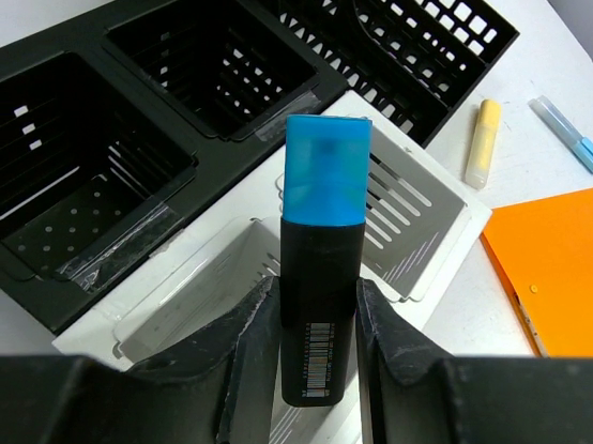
Which of the yellow highlighter at pixel 484,141 or the blue cap at pixel 327,173 would a ball rolled straight from the camera at constant speed hit first, if aimed at each in turn? The blue cap.
If this photo were rotated 90 degrees counterclockwise, would the yellow highlighter at pixel 484,141 end up above or below the blue cap at pixel 327,173? Above.
Which way would you flick the yellow highlighter at pixel 484,141, left or right from the camera's view, to shrink its gap to the blue cap at pixel 327,173? Left.
When painting this scene from back to front, would the blue cap at pixel 327,173 be painted after the yellow highlighter at pixel 484,141? Yes.
